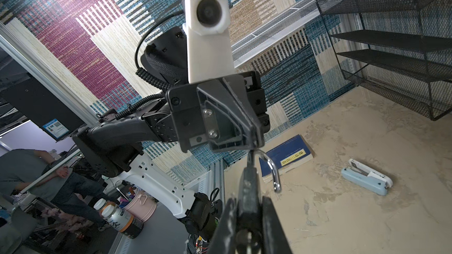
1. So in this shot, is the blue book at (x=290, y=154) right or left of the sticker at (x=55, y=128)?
right
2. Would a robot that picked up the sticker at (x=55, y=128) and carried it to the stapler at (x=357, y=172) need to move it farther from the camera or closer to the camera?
closer
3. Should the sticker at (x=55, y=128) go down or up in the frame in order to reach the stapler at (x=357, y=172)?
down
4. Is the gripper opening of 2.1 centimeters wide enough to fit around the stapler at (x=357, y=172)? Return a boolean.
false
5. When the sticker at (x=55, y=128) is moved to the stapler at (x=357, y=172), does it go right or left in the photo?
right
